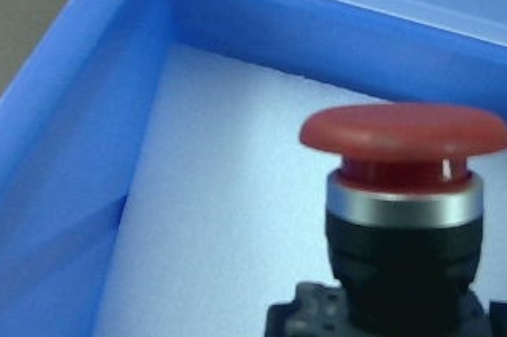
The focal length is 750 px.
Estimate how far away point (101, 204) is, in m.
0.222
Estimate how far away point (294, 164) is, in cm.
25.2
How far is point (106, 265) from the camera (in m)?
0.248
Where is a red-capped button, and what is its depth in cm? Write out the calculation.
Position in the image: (408, 145)
Endpoints: (315, 147), (504, 147)
Span in the image = 504 - 315 = 189 px
True span ≈ 3.7 cm
Distance from the camera = focal length * true span / span in the image = 750 * 3.7 / 189 = 14.7 cm
